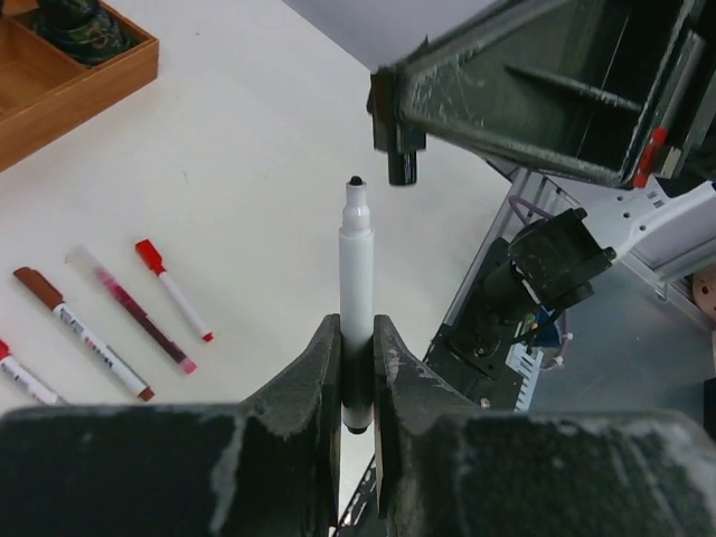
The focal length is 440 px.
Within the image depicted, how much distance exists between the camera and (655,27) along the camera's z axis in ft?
0.43

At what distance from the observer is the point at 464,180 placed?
63.1 centimetres

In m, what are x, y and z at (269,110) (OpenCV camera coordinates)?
(-0.118, -0.193, 0.534)

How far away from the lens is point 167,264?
0.39 m

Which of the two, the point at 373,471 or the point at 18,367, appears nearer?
the point at 18,367

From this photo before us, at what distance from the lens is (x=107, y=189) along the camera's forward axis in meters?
0.40

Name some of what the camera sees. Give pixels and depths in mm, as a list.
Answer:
- cap (403, 168): 128 mm
- brown-capped (83, 336): 324 mm
- red-capped (173, 289): 371 mm
- white pen (356, 269): 107 mm

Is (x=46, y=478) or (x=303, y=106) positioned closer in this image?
(x=46, y=478)

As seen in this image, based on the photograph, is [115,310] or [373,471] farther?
[373,471]

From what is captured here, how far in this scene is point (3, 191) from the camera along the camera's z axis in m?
0.36

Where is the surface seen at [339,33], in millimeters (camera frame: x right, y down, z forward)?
(-41, -380, 702)

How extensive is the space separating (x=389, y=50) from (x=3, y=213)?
0.58m

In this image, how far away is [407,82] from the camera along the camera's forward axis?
0.11m

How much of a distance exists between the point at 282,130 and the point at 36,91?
242mm

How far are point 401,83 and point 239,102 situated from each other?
0.46 meters

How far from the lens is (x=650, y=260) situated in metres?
0.72

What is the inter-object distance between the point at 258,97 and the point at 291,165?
0.349ft

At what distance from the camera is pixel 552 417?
0.03 metres
